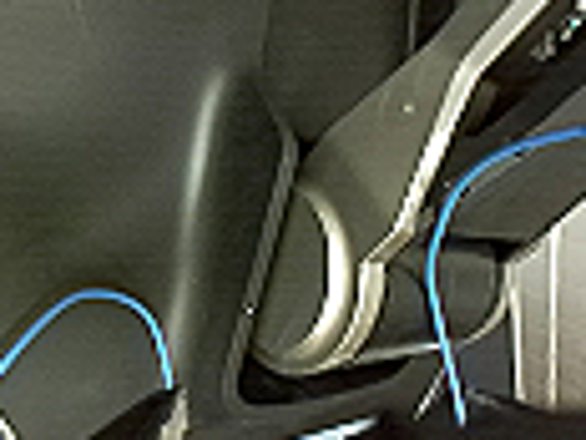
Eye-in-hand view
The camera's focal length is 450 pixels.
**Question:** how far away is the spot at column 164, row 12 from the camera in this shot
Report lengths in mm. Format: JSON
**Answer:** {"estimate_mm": 237}

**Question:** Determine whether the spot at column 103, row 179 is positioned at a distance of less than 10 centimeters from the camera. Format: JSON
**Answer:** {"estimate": false}

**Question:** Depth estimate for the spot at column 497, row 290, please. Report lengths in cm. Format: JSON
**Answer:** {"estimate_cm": 32.4}

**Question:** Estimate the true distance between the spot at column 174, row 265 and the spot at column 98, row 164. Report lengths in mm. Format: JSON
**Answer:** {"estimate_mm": 74}

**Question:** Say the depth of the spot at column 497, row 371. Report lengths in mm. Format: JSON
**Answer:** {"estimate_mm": 1589}

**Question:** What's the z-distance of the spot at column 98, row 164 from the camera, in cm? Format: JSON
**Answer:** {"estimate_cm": 22.5}

